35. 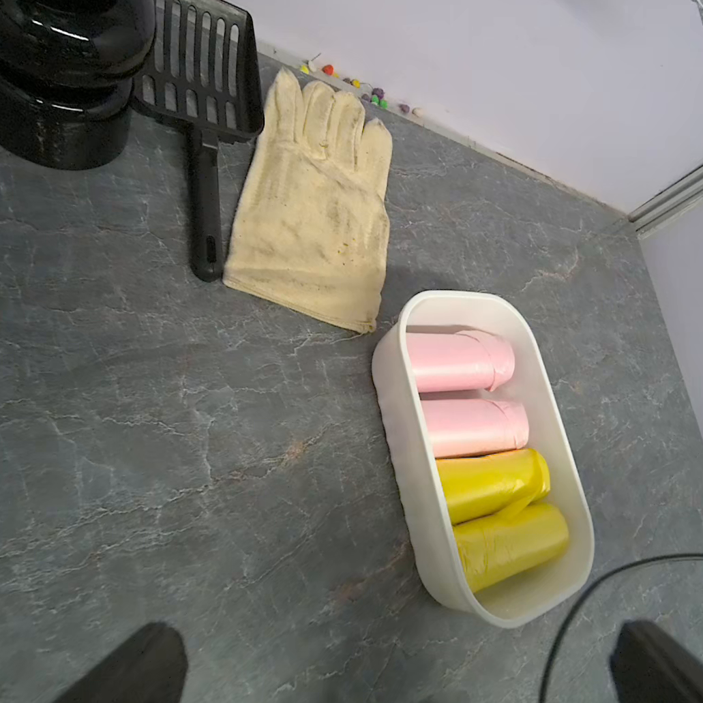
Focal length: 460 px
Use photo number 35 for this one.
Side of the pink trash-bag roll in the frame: right.
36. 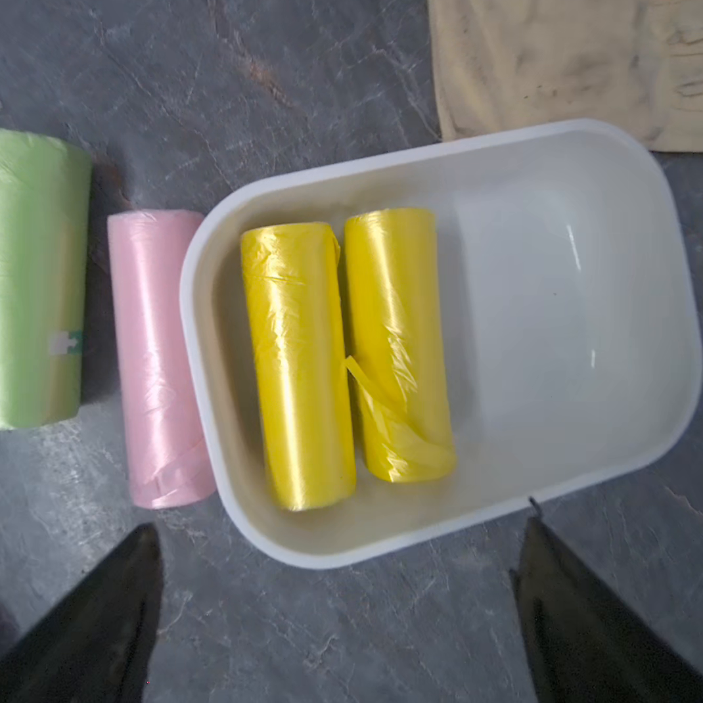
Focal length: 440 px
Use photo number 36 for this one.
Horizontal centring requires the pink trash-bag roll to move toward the right.
